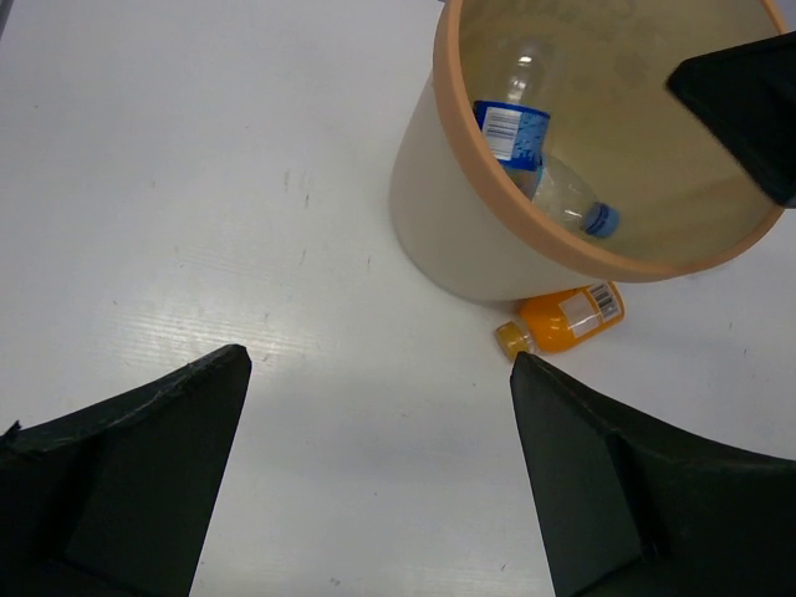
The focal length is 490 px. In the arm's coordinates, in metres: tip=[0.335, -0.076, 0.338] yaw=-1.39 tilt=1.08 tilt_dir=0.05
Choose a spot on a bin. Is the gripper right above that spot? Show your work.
Bin: pixel (448, 224)
Where the gripper would land: (307, 380)
Offset right in the image ~ 0.082 m
Offset up in the image ~ 0.105 m
Image right, in the arm's axes = (cos(yaw), sin(yaw)) = (cos(-1.39), sin(-1.39)) = (0.180, -0.984)
Image up, in the arm's axes = (-sin(yaw), cos(yaw)) = (0.984, 0.180)
Move = offset right * image right + offset up * image up = 0.082 * (0.180, -0.984) + 0.105 * (0.984, 0.180) = (0.118, -0.062) m
New position = tip + move = (0.335, -0.076) + (0.118, -0.062) = (0.453, -0.138) m
Length of the move = sqrt(0.118**2 + (-0.062)**2) = 0.133 m
Lined up (within 0.02 m)? 0.133 >= 0.02, so no
